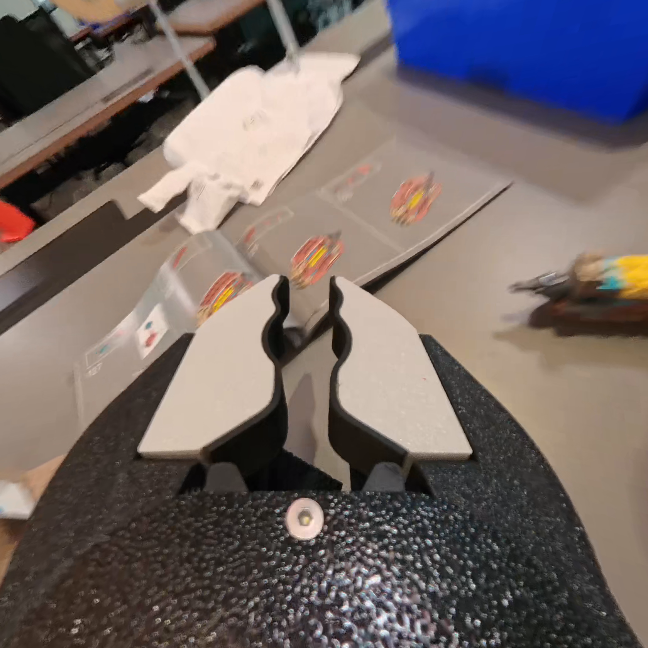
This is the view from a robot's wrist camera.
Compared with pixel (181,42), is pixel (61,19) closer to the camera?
No.

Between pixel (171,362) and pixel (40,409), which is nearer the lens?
Pixel (171,362).

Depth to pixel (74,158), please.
49.8 inches.

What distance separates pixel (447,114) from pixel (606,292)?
9.5 inches.

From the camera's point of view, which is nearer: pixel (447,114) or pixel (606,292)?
Pixel (606,292).

